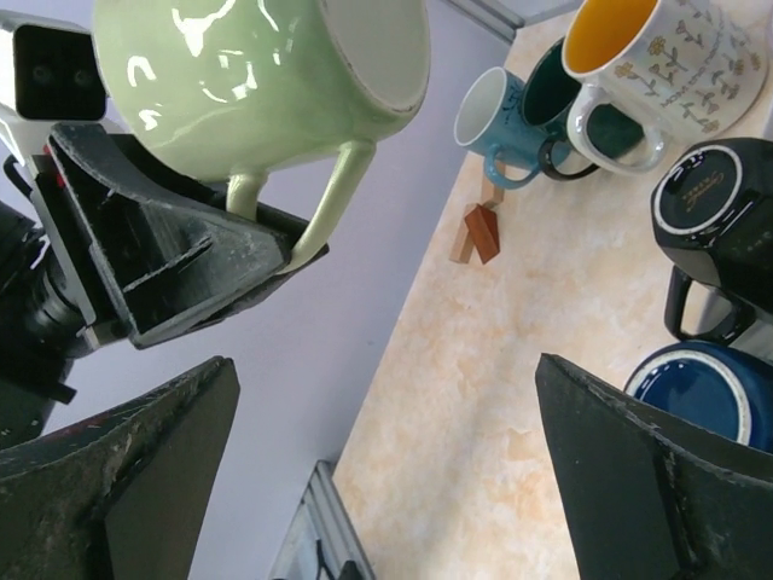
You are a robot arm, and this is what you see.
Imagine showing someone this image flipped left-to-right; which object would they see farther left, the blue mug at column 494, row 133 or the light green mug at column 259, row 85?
the blue mug
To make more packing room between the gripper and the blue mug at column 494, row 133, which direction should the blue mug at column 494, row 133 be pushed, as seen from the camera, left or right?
right
